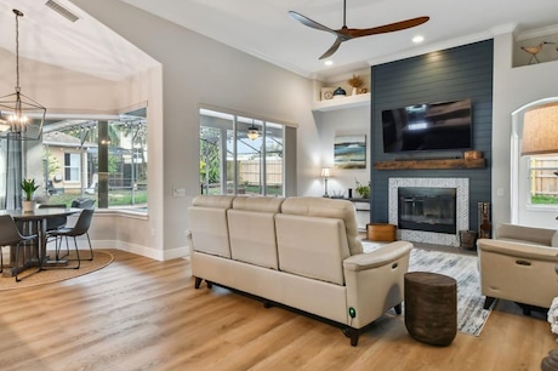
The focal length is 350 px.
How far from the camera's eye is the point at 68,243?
5.90m

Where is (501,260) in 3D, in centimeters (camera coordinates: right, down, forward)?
(201, 67, 331)

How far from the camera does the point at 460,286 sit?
4.22 m

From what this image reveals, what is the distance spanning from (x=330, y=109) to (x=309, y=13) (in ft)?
12.4

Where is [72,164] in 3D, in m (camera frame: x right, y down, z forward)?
(-3.89, -0.40, 6.45)

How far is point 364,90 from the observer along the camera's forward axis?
7953 millimetres

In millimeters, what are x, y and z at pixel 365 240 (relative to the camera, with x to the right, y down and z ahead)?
(1714, 1089, 7146)

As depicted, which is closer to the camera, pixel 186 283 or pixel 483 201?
pixel 186 283

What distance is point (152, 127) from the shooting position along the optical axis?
5392 mm

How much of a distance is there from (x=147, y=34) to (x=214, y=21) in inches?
40.8

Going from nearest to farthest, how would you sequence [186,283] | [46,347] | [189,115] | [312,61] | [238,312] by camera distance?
[46,347], [238,312], [186,283], [189,115], [312,61]

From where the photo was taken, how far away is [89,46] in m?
5.11

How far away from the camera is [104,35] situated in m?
4.83

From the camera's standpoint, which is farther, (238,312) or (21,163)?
(21,163)

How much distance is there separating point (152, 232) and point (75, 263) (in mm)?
1147

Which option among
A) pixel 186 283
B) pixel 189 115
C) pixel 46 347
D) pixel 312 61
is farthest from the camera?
pixel 312 61

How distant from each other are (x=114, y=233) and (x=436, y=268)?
5245 mm

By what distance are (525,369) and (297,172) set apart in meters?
6.07

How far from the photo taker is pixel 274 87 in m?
7.41

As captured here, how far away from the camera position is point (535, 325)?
3.14 meters

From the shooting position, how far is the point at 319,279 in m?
2.93

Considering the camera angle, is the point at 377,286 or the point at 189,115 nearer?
the point at 377,286

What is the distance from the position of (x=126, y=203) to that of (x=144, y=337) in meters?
4.07
